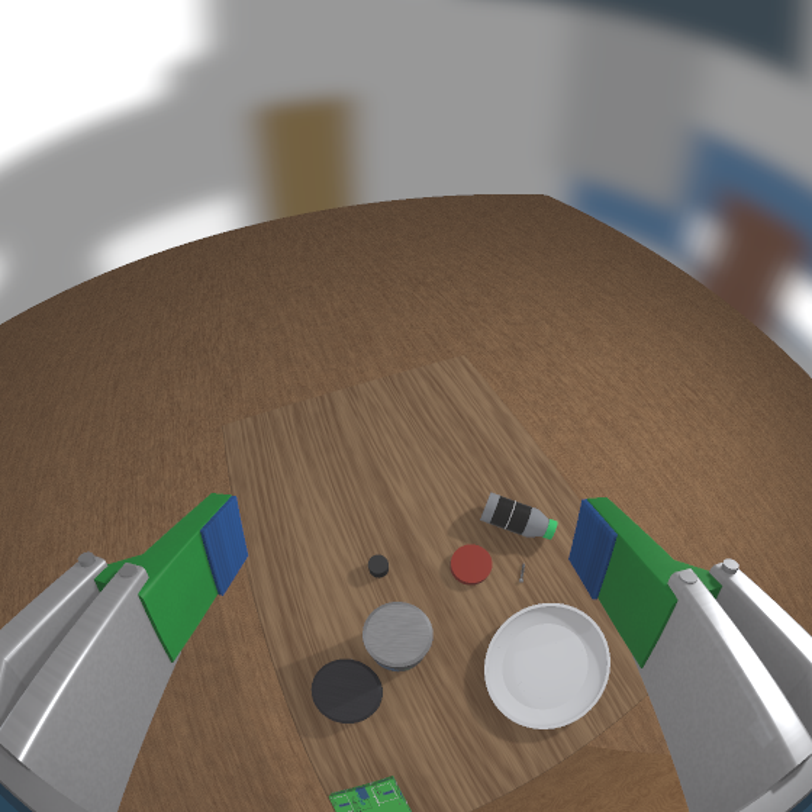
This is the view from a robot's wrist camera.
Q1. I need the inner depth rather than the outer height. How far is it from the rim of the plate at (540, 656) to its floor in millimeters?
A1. 16 mm

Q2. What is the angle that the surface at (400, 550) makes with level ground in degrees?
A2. 0 deg

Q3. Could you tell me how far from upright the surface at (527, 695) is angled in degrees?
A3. 90 deg

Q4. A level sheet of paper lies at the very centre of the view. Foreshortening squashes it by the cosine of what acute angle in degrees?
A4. 43 deg

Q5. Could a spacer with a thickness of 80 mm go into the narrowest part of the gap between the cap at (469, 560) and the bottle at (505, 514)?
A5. nope

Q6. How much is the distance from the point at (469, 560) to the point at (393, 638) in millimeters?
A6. 189 mm

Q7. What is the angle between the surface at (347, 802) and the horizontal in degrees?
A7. 1 deg

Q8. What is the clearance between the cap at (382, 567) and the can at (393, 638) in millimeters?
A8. 63 mm

